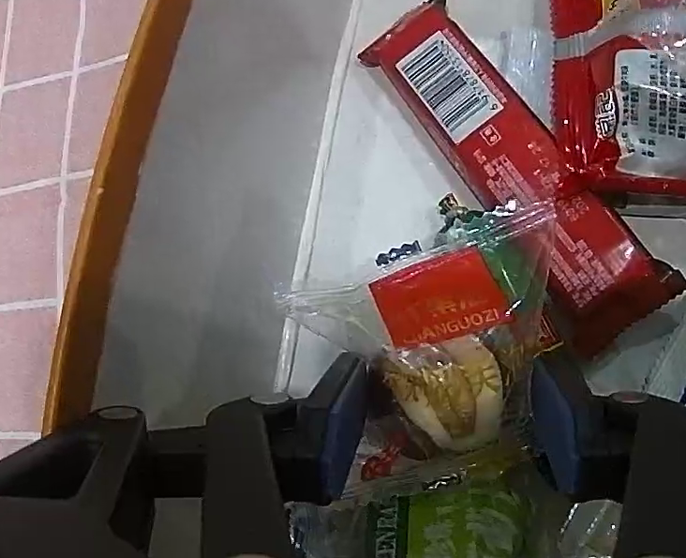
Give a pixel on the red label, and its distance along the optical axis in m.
(445, 328), 0.144 meters

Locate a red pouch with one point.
(604, 103)

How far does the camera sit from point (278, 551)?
0.070 meters

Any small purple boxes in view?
No

